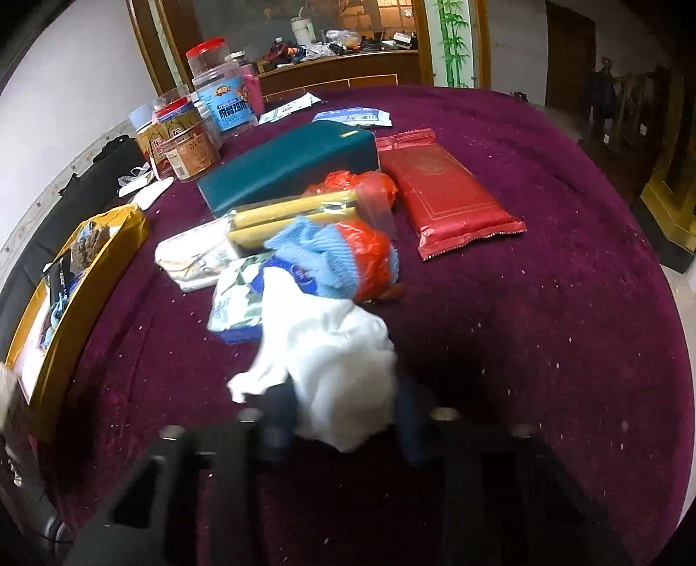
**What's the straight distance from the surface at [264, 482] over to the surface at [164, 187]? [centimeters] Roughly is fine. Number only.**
48

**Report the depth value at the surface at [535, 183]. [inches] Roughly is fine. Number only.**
8

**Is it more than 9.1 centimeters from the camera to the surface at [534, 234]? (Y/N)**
Y

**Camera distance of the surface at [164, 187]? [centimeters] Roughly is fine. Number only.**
37

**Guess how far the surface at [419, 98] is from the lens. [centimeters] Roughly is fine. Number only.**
41

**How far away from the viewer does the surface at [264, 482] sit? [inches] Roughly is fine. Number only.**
4

